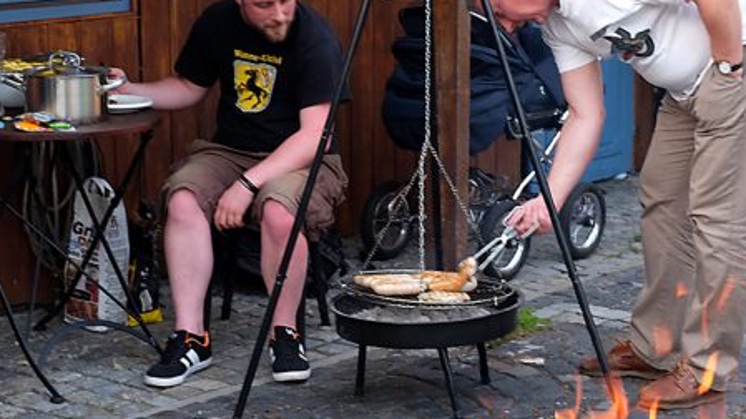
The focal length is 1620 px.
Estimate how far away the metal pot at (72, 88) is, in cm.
612.5
